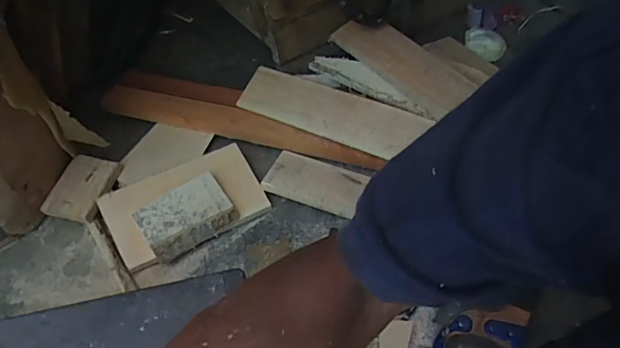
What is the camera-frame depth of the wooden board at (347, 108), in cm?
88.8
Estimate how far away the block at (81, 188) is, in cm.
85.0
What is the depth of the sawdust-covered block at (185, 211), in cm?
79.6
